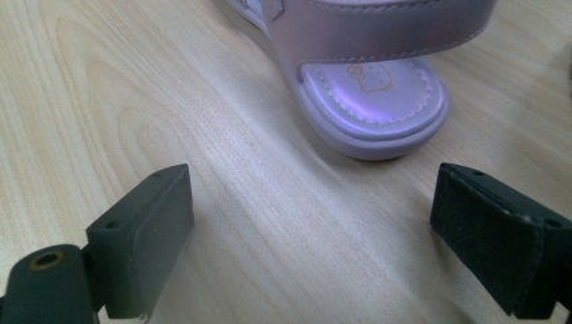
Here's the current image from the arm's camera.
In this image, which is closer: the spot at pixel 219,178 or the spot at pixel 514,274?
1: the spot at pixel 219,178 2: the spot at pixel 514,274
2
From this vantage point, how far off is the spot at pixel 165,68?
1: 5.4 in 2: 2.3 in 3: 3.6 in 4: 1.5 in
1
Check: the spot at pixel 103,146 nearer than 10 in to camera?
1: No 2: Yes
2
